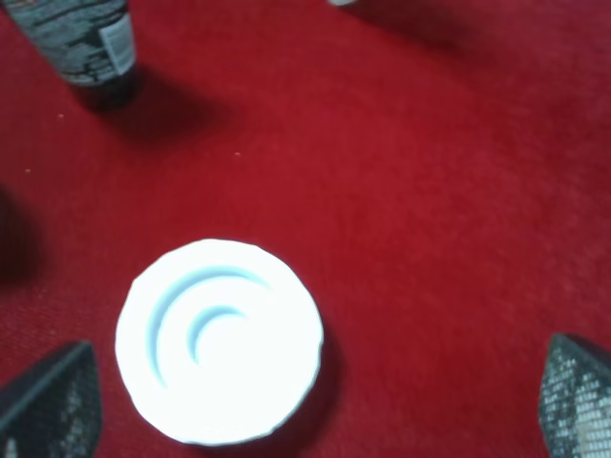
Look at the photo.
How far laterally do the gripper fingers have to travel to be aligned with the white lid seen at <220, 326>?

Left: 45 mm.

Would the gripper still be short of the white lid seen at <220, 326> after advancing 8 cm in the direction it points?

Yes.

